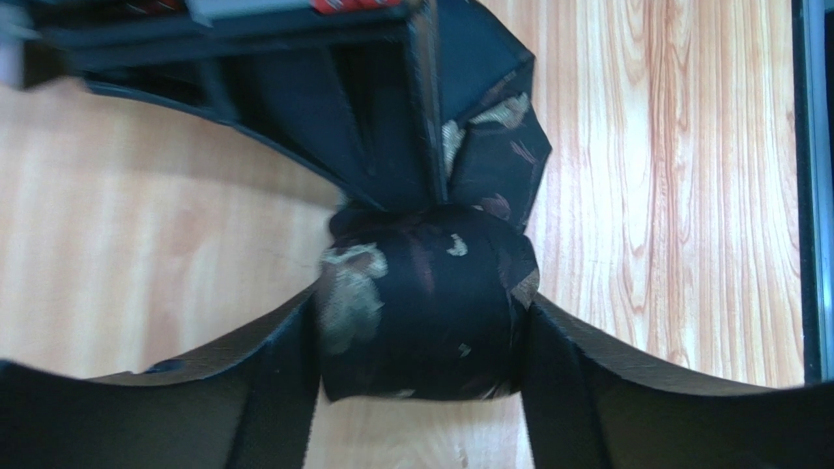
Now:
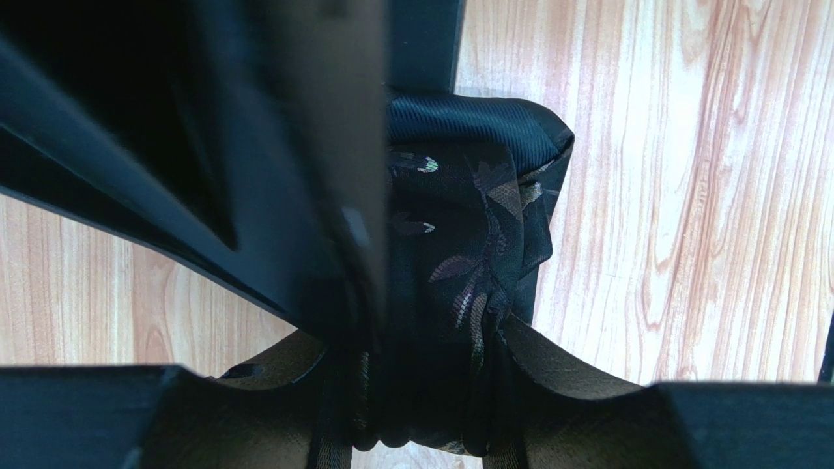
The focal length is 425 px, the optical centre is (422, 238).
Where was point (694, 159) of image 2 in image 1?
[651, 158]
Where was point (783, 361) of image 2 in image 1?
[767, 342]
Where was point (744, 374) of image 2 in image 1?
[732, 357]
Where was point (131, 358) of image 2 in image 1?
[142, 345]
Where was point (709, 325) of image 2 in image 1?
[690, 308]
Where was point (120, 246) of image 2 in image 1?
[146, 237]
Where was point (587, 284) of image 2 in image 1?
[572, 269]
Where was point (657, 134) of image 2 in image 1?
[617, 138]
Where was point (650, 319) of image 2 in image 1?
[635, 302]
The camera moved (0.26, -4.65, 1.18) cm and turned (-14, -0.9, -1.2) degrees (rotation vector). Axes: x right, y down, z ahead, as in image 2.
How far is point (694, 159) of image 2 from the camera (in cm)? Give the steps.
Same point in image 1: (651, 158)
Lens distortion: small
Without the rotation = (651, 158) rotated by (14, 0.9, 1.2) degrees = (682, 47)
Shift in y = 47 - 159 = -112 px
Pixels from centre = 47 - 238 = -191 px
Depth = (focal length * move down - pixels from centre * move ahead) / shift = (425 * (-4.65) - (-191) * 1.18) / (-112) = (-1976.25 - (-225.38)) / (-112) = -1750.87 / (-112) = 15.6 cm
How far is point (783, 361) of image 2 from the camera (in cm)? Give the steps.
Same point in image 1: (767, 342)
Lens distortion: small
Without the rotation = (767, 342) rotated by (14, 0.9, 1.2) degrees = (766, 244)
Shift in y = 244 - 361 = -117 px
Pixels from centre = 244 - 238 = 6 px
Depth = (focal length * move down - pixels from centre * move ahead) / shift = (425 * (-4.65) - 6 * 1.18) / (-117) = (-1976.25 - 7.08) / (-117) = -1983.33 / (-117) = 17.0 cm
